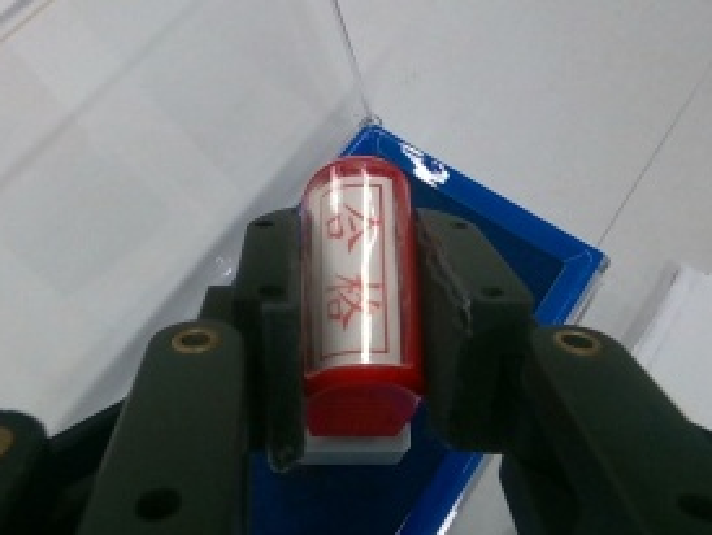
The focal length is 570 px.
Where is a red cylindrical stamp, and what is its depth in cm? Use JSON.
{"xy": [359, 297], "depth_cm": 9.6}
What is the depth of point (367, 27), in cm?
21.7
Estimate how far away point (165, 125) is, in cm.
19.9
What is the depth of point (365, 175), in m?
0.10
